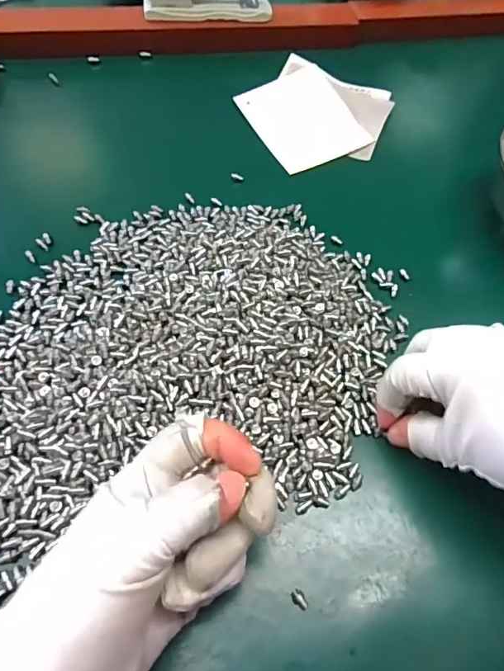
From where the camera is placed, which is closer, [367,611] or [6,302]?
[367,611]

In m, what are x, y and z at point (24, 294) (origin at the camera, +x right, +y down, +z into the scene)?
(-0.153, -0.029, 0.329)

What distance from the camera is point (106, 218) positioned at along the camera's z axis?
14.39 inches

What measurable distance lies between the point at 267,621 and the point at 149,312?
0.19 metres

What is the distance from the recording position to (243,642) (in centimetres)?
23.2

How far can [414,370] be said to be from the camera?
23.7 centimetres

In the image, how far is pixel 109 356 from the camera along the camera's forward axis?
0.30 metres

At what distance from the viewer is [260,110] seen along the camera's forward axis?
435 mm

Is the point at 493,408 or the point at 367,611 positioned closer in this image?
the point at 493,408

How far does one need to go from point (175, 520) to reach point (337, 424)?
0.13m

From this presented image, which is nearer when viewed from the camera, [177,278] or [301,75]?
[177,278]

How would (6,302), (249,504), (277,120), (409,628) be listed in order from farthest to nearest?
1. (277,120)
2. (6,302)
3. (409,628)
4. (249,504)

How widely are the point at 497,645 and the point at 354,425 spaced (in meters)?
0.13

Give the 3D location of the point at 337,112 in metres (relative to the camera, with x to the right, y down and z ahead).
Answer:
(0.081, -0.210, 0.430)

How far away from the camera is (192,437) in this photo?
8.53 inches

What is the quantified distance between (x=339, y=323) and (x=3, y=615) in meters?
0.23

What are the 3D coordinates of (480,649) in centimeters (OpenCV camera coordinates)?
(11.5, 15.7, 22.9)

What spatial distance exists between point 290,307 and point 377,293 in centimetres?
7.1

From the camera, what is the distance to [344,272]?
0.34m

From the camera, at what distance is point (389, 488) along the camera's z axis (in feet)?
0.88

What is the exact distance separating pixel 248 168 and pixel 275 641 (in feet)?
1.11

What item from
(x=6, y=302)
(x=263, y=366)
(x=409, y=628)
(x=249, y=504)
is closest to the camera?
(x=249, y=504)

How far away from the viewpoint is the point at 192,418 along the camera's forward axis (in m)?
0.22
